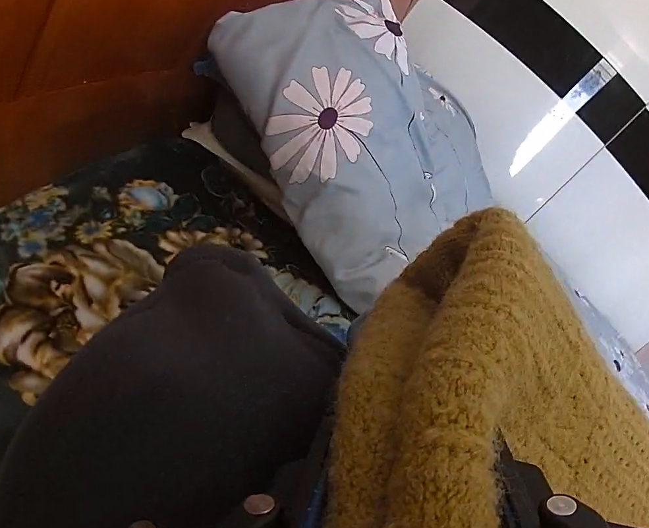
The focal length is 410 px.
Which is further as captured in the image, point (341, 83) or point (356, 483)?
point (341, 83)

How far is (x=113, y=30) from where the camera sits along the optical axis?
331 mm

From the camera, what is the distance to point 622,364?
3.534 feet

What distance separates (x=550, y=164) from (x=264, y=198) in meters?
1.43

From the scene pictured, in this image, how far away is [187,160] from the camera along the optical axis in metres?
0.57

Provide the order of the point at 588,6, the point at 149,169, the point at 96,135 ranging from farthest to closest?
the point at 588,6, the point at 149,169, the point at 96,135

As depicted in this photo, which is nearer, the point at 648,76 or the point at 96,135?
the point at 96,135

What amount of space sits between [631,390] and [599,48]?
1362mm

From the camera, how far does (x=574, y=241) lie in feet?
5.19

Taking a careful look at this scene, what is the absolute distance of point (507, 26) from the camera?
4.325 feet

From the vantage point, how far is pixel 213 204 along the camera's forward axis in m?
0.54

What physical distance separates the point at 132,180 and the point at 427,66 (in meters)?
1.41

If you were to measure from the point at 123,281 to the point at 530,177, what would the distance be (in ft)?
5.38

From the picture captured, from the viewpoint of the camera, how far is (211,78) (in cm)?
52.2

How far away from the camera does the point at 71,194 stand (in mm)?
406

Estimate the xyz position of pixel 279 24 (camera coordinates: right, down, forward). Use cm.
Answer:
(-6.7, -29.1, 42.7)

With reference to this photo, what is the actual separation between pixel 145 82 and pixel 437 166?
587mm

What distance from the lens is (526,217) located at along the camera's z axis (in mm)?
1627

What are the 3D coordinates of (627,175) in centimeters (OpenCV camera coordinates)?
(129.2, -44.6, 137.1)

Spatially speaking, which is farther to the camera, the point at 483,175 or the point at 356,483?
the point at 483,175

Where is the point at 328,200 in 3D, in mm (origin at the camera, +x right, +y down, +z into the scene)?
(3, -76, 476)

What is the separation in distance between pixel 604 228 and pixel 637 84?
2.294 ft

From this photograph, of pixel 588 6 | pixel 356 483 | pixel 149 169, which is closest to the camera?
pixel 356 483
